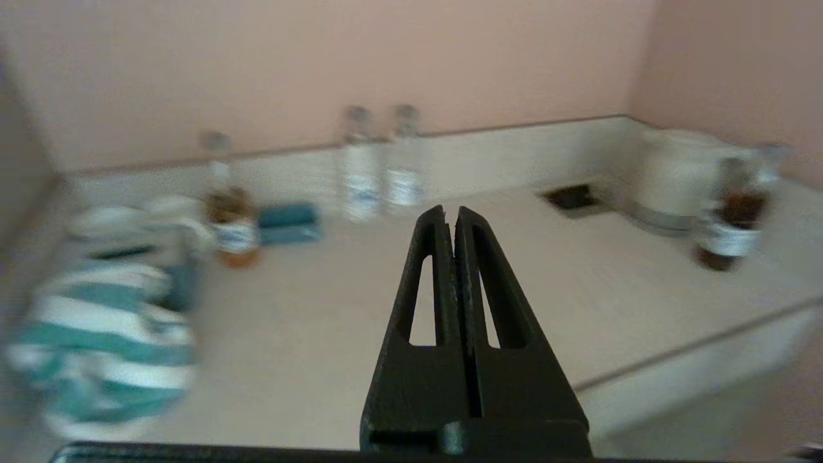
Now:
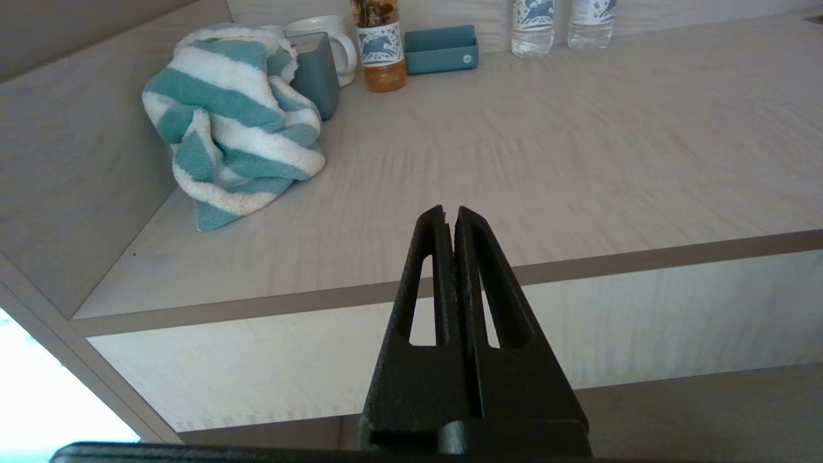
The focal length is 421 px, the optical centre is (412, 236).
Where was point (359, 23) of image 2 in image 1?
[213, 220]
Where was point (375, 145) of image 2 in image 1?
[239, 341]
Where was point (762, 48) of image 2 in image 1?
[512, 224]
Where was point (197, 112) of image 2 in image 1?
[70, 356]
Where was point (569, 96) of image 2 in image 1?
[389, 276]
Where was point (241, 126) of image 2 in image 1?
[117, 360]
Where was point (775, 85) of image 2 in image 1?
[516, 265]
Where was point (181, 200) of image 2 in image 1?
[49, 431]
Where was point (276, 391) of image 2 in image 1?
out of view
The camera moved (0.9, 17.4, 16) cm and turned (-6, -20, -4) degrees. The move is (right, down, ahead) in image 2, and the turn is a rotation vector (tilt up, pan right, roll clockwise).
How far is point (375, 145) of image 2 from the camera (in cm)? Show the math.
In image 1: (239, 341)
Lens distortion: small
Corrected for the turn = (239, 341) rotated by (6, 20, 4) degrees = (392, 283)
Parallax in y = 283 - 145 = 138 px
Pixels from centre = 283 - 236 = 47 px
Depth = (focal length · move down - pixels from centre · move ahead) / parallax = (421 · 17.4 - 47 · 16) / 138 = (7325.4 - 752) / 138 = 6573.4 / 138 = 47.6 cm
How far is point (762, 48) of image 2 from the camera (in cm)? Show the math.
In image 1: (512, 224)
Lens distortion: small
Corrected for the turn = (512, 224) rotated by (6, 20, 4) degrees = (693, 187)
Parallax in y = 187 - 48 = 139 px
Pixels from centre = 187 - 236 = -49 px
Depth = (focal length · move down - pixels from centre · move ahead) / parallax = (421 · 17.4 - (-49) · 16) / 139 = (7325.4 - (-784)) / 139 = 8109.4 / 139 = 58.3 cm
